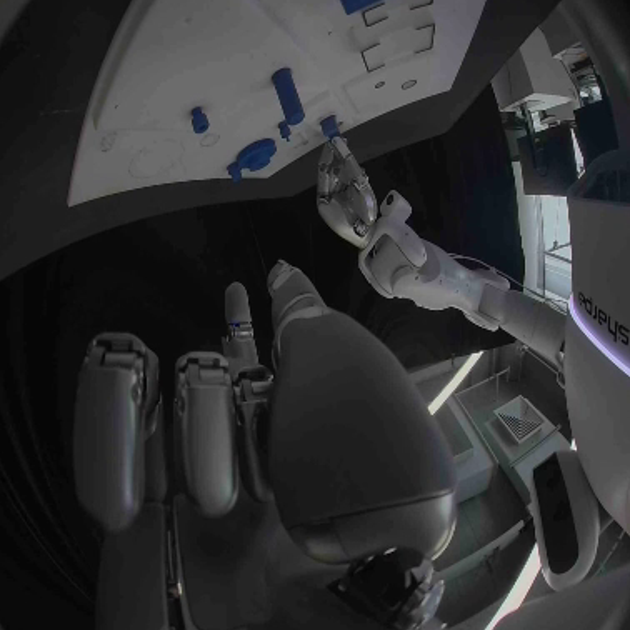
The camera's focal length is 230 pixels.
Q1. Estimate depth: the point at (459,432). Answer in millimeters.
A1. 2182 millimeters or so.

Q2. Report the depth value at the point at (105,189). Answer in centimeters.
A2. That's 15.3 centimeters.

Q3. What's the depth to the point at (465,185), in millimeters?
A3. I'd say 1087 millimeters.

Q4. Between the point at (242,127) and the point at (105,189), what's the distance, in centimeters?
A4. approx 15.7 centimeters

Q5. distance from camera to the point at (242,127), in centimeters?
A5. It's roughly 21.0 centimeters from the lens.

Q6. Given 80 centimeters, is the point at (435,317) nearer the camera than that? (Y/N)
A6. N

